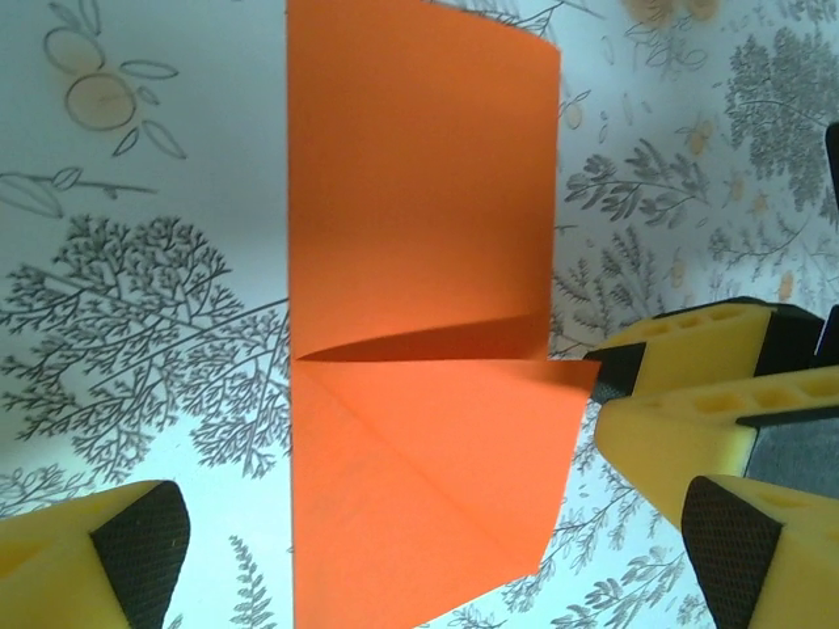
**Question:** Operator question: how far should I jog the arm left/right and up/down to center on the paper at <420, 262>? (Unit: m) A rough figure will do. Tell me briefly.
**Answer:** 0.00m left and 0.02m up, then it's aligned.

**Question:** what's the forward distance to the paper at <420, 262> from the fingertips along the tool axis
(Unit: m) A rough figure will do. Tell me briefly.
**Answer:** Estimated 0.08m.

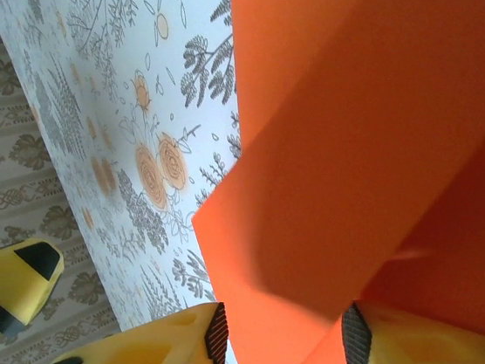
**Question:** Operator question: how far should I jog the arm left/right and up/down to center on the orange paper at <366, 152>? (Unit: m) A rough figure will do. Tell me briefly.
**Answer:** 0.02m right and 0.05m up, then it's aligned.

